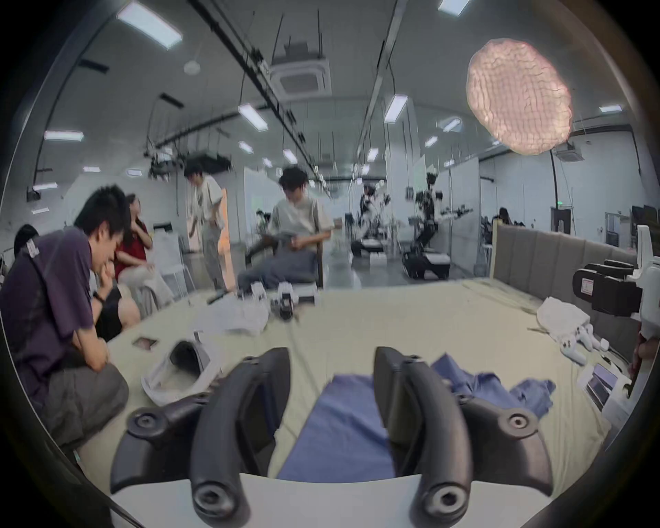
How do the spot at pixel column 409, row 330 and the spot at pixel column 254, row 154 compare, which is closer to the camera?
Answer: the spot at pixel column 409, row 330
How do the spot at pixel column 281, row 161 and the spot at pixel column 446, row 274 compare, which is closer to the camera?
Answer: the spot at pixel column 446, row 274
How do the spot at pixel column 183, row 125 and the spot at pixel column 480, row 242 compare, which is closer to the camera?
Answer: the spot at pixel column 480, row 242
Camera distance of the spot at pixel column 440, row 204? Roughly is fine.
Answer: 2.3 m
